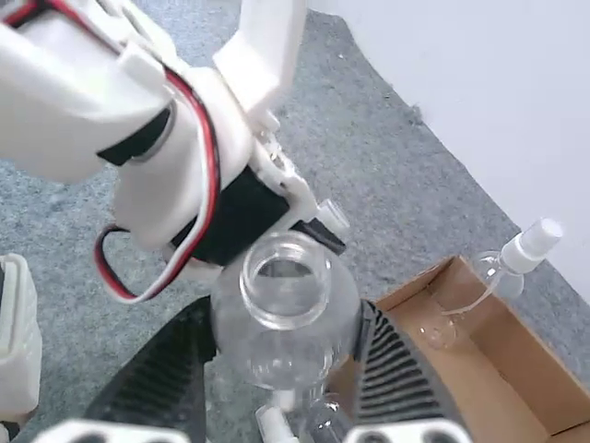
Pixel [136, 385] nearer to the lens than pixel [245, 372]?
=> Yes.
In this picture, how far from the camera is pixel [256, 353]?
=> Its depth is about 11.9 cm.
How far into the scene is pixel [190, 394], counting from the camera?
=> About 9.1 cm.
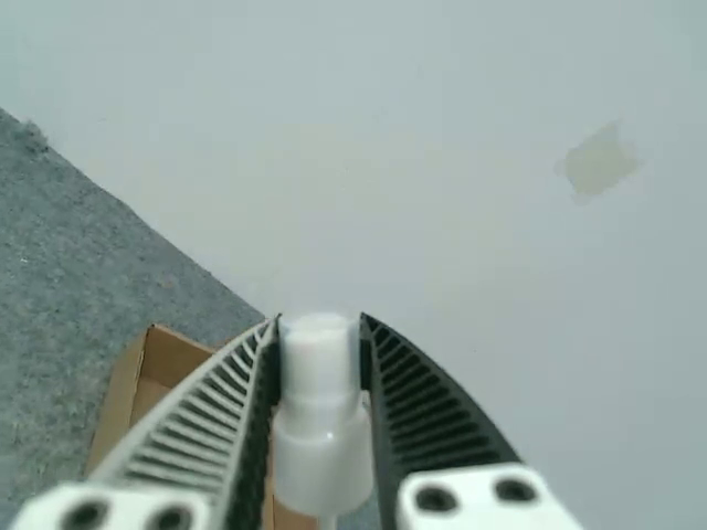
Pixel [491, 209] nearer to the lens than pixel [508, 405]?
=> Yes.
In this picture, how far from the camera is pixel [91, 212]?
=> Its depth is about 48.0 cm.
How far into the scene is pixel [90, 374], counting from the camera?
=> About 37.2 cm.
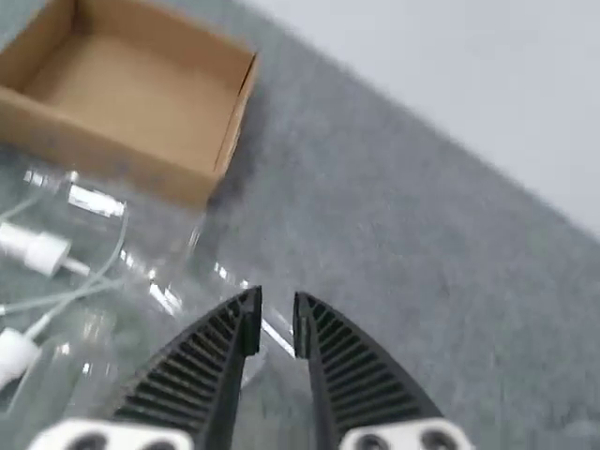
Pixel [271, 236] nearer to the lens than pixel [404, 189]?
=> Yes.
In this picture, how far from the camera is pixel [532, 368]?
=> Its depth is about 42.3 cm.
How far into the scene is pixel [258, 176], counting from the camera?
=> About 39.1 cm.
